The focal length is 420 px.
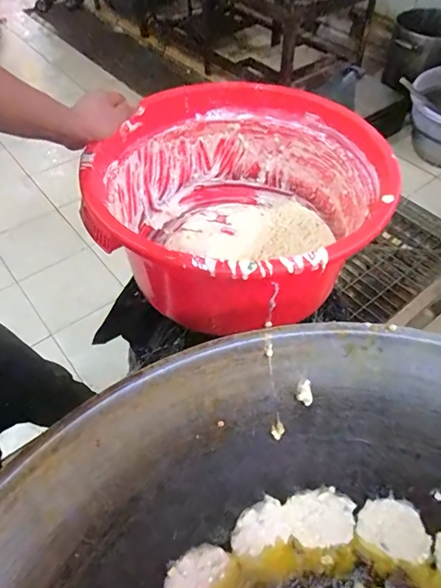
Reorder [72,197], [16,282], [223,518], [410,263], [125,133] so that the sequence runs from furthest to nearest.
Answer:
[72,197] → [410,263] → [16,282] → [125,133] → [223,518]

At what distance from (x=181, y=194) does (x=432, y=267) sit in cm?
126.5

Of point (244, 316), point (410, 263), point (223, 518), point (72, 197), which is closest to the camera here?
point (223, 518)

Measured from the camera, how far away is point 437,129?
200.8 cm

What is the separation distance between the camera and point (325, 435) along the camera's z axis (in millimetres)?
515

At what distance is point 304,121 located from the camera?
2.429 ft

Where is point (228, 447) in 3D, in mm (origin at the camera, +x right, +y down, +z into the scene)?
(9, 182, 500)

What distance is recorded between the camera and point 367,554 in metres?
0.492

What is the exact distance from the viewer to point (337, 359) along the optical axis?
0.486 meters

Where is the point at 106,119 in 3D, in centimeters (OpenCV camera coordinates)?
(-17.0, -25.9, 62.9)

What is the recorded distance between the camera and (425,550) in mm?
490

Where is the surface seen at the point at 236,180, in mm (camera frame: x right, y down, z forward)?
(33, -232, 864)

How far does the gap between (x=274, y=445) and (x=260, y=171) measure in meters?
0.534

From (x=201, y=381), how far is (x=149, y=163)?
1.463ft

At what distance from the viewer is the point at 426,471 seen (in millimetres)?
501

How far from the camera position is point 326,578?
1.569 ft

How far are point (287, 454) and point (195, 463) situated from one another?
11.4 centimetres

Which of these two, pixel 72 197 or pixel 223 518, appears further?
pixel 72 197

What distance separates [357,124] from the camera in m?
0.666

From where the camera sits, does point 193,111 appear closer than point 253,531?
No

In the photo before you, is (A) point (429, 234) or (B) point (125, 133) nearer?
(B) point (125, 133)

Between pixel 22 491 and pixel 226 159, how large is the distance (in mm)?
657

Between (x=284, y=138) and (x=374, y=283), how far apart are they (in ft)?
3.399
